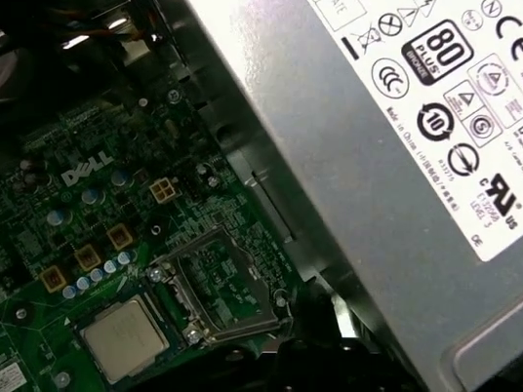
the cpu-the grey power supply closer to camera: The grey power supply
the cpu width, estimated: 1.3 inches
